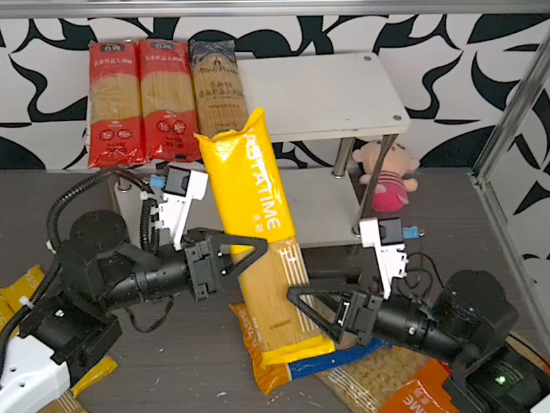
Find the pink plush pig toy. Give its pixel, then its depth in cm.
(397, 183), 114.7 cm
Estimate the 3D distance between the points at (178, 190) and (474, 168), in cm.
98.9
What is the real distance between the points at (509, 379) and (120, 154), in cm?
54.4
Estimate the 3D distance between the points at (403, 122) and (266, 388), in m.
0.477
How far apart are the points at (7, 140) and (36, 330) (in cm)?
80.1
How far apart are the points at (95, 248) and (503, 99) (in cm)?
102.6
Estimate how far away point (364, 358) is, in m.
0.894
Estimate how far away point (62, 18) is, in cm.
99.9
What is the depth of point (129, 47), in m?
0.912
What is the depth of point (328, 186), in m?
1.148
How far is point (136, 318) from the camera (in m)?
0.629
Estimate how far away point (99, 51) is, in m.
0.899
